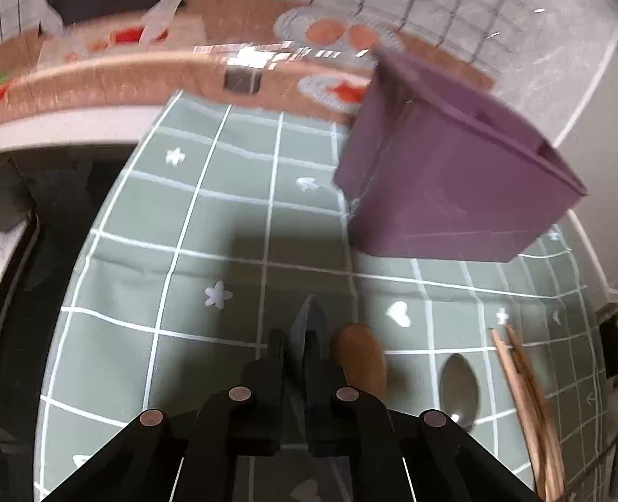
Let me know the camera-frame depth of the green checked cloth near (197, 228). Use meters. 0.157 m
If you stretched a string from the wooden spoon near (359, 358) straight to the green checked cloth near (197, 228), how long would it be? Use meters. 0.114 m
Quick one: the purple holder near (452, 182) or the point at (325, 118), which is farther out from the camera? The point at (325, 118)
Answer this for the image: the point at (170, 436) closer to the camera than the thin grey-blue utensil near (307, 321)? Yes
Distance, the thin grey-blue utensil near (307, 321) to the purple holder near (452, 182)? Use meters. 0.097 m
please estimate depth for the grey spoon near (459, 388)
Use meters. 0.139 m
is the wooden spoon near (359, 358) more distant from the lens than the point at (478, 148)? Yes
